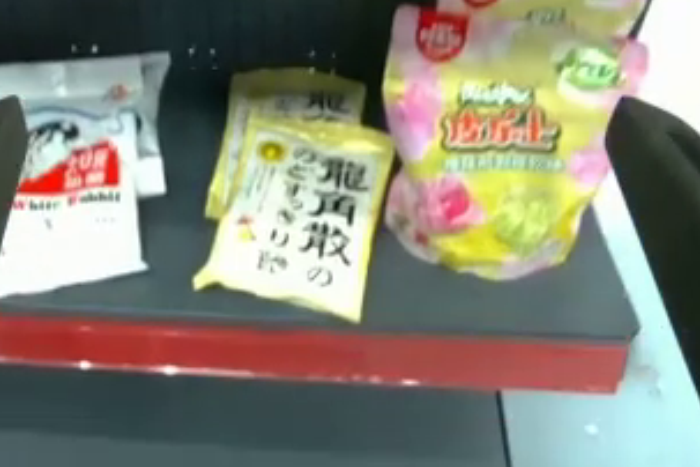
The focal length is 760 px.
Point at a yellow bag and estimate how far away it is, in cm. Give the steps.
Location: (294, 232)
Opposite edges: (233, 197), (375, 227)
Size in pixels = √((375 - 233)² + (227 - 197)²) = 145 px
Physical size ≈ 12.1 cm
Distance from the camera = focal length × physical size / size in pixels = 760 × 12.1 / 145 = 63.4 cm
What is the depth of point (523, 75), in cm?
52.6
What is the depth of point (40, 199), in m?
0.635
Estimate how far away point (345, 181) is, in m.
0.655
